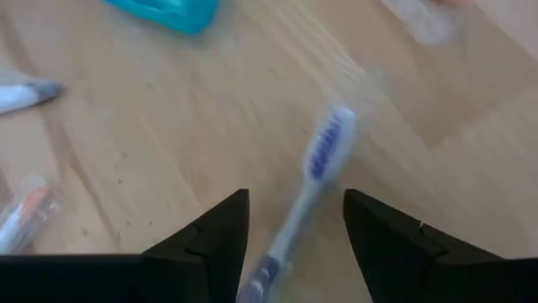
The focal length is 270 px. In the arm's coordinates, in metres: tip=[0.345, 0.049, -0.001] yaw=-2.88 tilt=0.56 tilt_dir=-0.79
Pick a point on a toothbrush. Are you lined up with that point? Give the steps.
Toothbrush: at (331, 144)
Spot straight below the gripper: (296, 200)
Error right in the image ≈ 0.014 m
Error up in the image ≈ 0.022 m
Image right, in the arm's axes = (cos(yaw), sin(yaw)) = (cos(-2.88), sin(-2.88)) = (-0.966, -0.259)
Image up, in the arm's axes = (-sin(yaw), cos(yaw)) = (0.259, -0.966)
Move = error right · image right + error up · image up = 0.014 · (-0.966, -0.259) + 0.022 · (0.259, -0.966) = (-0.008, -0.025) m
New position = tip + move = (0.345, 0.049) + (-0.008, -0.025) = (0.337, 0.024) m
Distance to move = √((-0.008)² + (-0.025)²) = 0.026 m
Lined up (within 0.02 m)? 0.026 ≥ 0.02, so no
